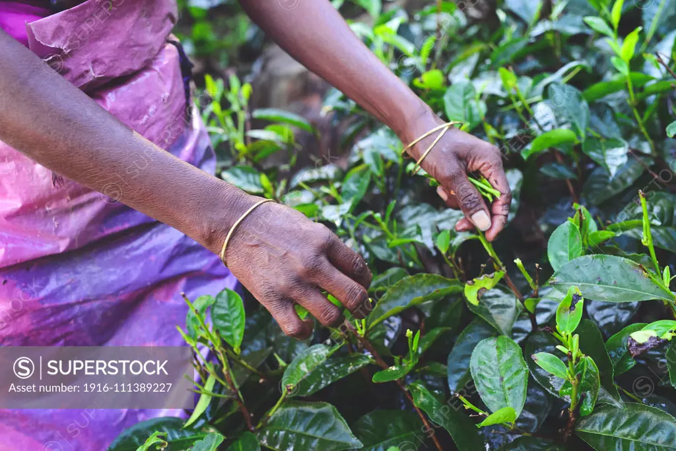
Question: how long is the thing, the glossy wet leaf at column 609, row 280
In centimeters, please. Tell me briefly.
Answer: The length of the glossy wet leaf at column 609, row 280 is about 9.2 cm.

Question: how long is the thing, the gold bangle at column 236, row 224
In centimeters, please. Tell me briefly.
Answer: The length of the gold bangle at column 236, row 224 is about 5.9 cm.

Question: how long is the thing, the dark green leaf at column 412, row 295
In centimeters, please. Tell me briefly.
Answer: The length of the dark green leaf at column 412, row 295 is about 8.3 cm.

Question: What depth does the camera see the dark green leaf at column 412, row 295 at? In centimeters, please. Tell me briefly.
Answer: The dark green leaf at column 412, row 295 sits 75.2 cm from the camera.

